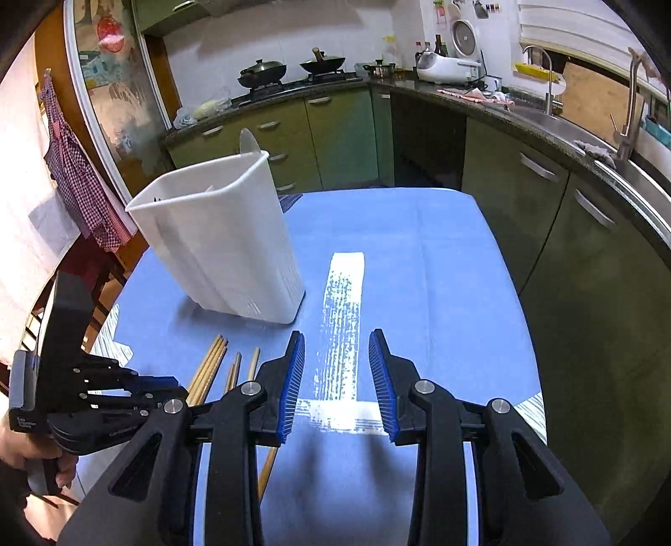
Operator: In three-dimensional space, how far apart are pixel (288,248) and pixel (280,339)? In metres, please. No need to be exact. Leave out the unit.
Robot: 0.09
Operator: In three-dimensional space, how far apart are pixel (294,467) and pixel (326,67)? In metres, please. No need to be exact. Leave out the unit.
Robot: 1.81
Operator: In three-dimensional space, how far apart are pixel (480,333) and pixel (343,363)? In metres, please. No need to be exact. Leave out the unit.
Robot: 0.13
